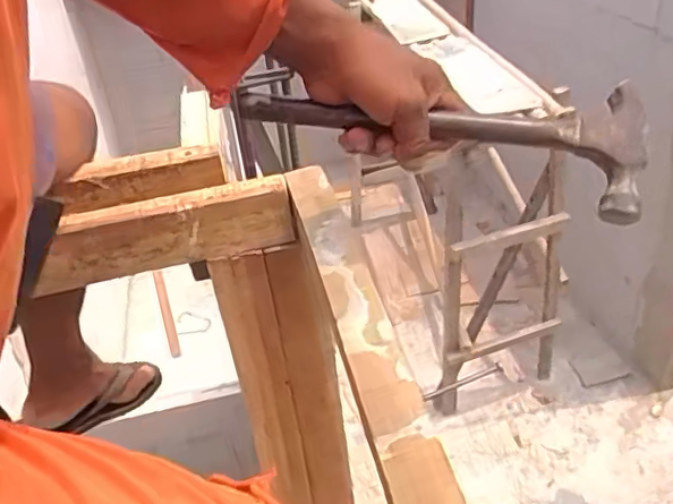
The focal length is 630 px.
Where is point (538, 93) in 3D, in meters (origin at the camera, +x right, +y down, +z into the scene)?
(0.695, -0.546, 2.134)

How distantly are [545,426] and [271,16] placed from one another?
2.692 metres

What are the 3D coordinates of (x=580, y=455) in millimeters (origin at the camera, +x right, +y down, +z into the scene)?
(997, 829, 2580)

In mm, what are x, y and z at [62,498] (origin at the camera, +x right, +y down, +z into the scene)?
(-109, 98, 258)

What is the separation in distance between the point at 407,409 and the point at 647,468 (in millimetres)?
2552

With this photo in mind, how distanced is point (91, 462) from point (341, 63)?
0.283m

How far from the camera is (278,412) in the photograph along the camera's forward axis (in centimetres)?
72.8

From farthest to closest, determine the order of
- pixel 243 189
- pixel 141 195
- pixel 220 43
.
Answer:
1. pixel 141 195
2. pixel 243 189
3. pixel 220 43

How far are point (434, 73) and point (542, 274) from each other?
2.482 meters

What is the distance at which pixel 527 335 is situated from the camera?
2.827 m

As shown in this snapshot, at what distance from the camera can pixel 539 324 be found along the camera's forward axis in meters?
2.764

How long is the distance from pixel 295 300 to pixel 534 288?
7.838ft

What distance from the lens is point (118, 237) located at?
57.5cm

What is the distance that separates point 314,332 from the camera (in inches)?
26.43

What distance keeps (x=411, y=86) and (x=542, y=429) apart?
8.561ft

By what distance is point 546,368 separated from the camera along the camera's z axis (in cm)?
274.3

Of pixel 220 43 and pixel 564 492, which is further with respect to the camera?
pixel 564 492

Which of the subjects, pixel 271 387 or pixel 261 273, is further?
pixel 271 387

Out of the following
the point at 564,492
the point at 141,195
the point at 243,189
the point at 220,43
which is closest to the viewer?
the point at 220,43

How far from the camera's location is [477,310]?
2740 mm

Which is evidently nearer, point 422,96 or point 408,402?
point 408,402

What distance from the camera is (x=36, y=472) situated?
10.27 inches

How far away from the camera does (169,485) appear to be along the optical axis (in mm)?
290
